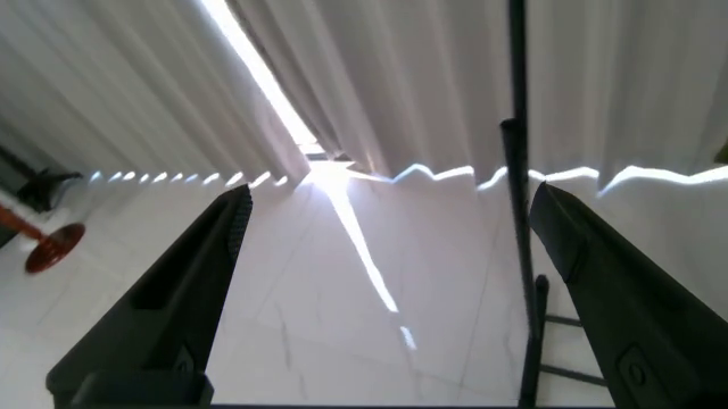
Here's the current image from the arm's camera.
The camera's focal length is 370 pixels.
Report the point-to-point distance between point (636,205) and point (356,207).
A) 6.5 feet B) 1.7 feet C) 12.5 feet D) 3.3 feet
D)
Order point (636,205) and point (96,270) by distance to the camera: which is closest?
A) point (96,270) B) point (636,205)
B)
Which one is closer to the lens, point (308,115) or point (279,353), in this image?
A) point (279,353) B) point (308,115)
A)
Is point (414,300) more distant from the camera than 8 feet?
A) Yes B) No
B)
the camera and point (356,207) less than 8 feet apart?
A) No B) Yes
B)
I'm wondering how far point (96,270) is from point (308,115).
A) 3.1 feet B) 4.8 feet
B)
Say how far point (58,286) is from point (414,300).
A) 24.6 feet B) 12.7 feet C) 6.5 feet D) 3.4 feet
C)
